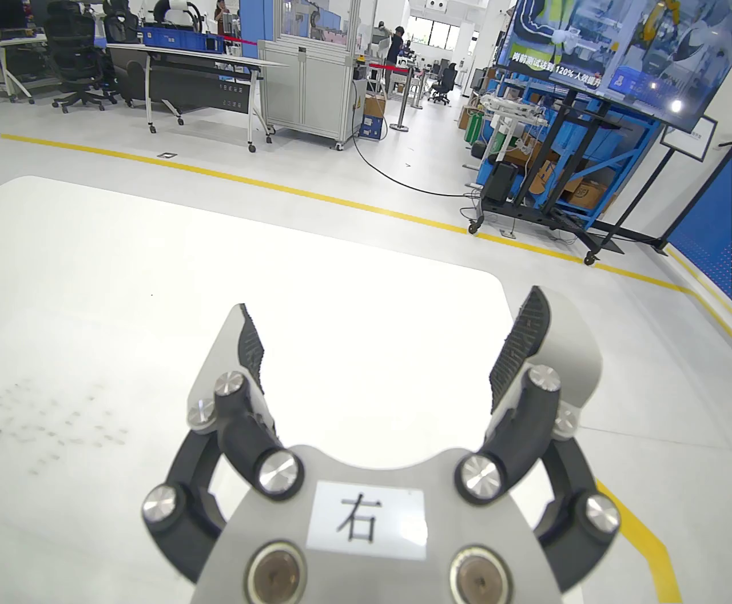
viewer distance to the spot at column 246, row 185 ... 206.8 cm.
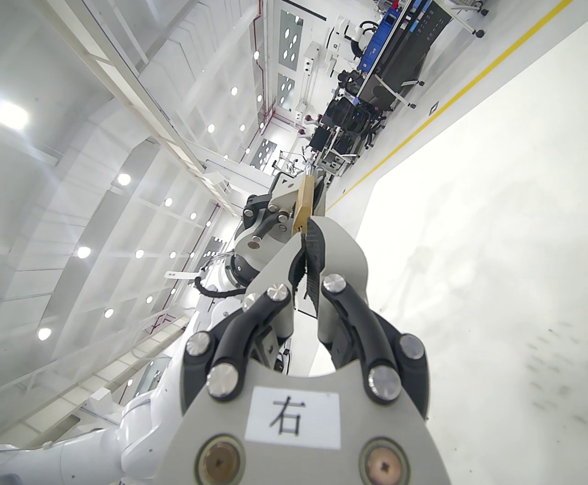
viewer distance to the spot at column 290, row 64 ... 643.3 cm.
